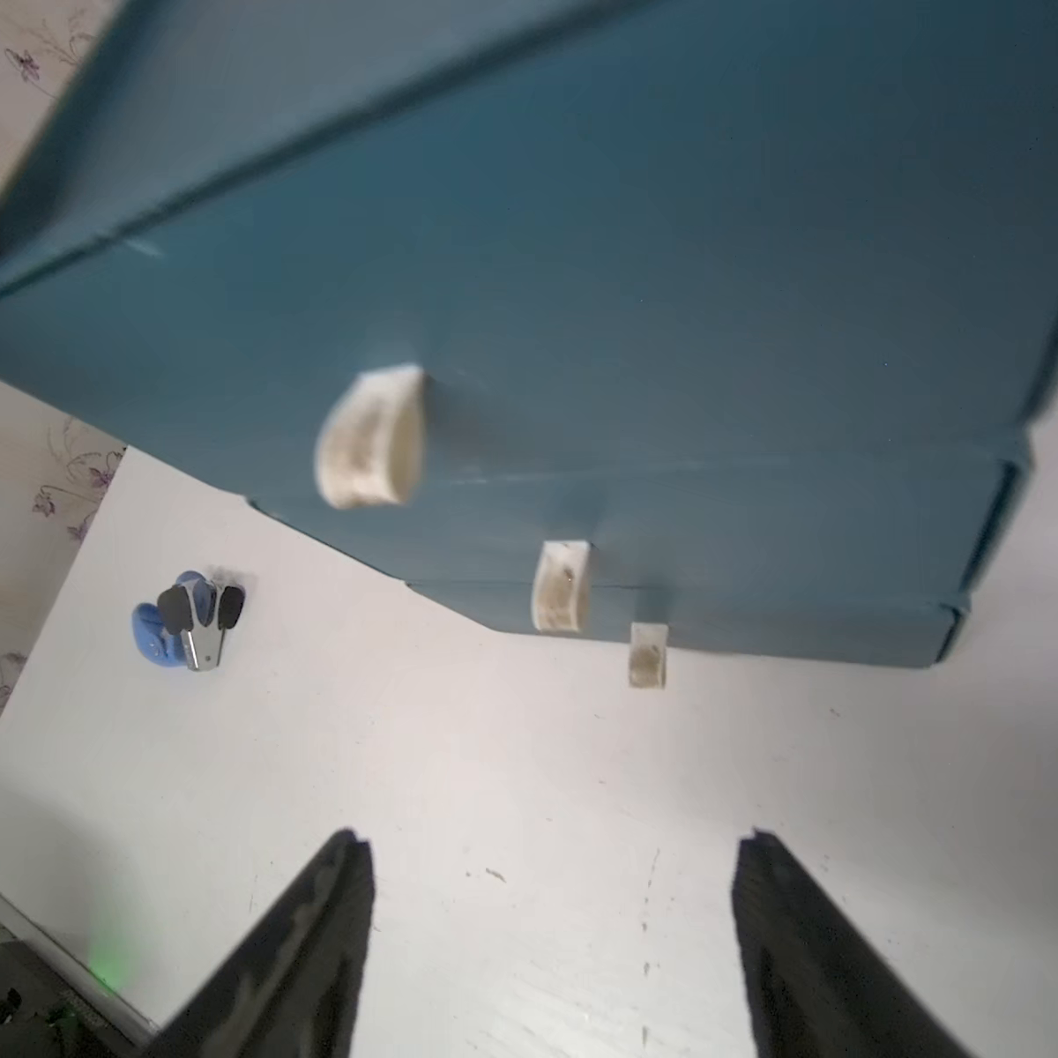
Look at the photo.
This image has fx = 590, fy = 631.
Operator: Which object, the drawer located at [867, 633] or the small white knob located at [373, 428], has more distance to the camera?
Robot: The drawer
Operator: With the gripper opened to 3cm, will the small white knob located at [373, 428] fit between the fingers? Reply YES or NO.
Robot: YES
